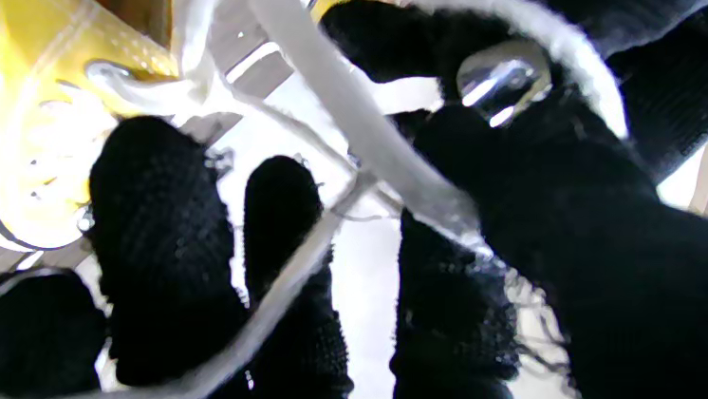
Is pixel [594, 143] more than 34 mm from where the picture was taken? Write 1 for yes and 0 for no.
1
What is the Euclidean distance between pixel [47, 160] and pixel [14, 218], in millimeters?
35 mm
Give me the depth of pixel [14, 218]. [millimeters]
168 mm
